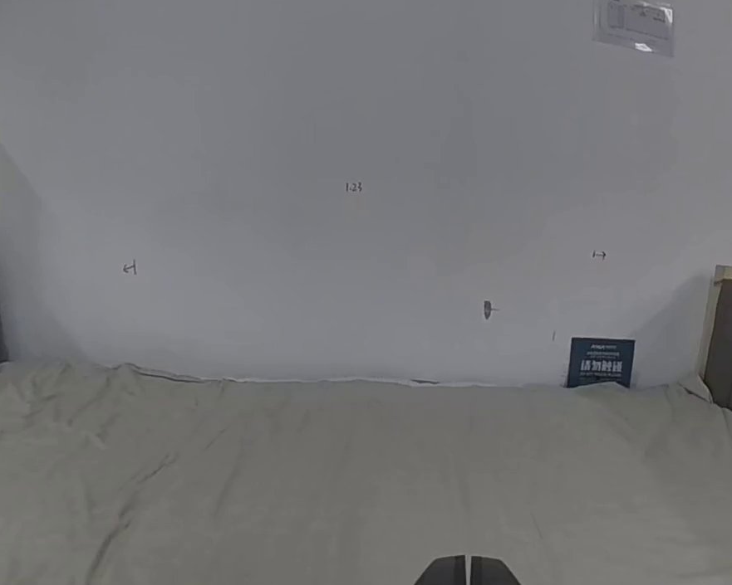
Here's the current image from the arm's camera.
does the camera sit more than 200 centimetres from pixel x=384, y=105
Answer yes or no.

No

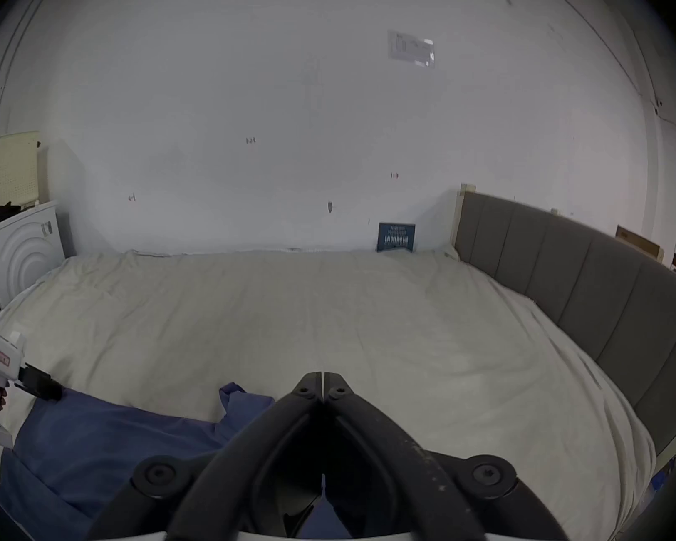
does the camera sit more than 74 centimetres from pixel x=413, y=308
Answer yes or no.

No

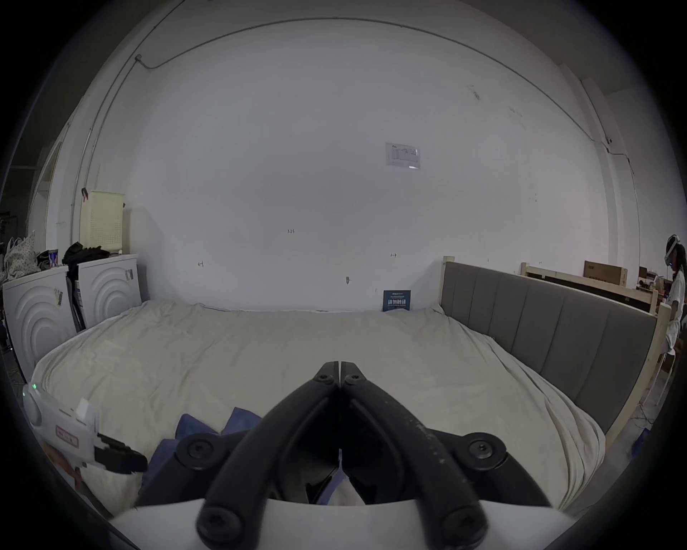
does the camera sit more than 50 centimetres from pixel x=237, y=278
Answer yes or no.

Yes

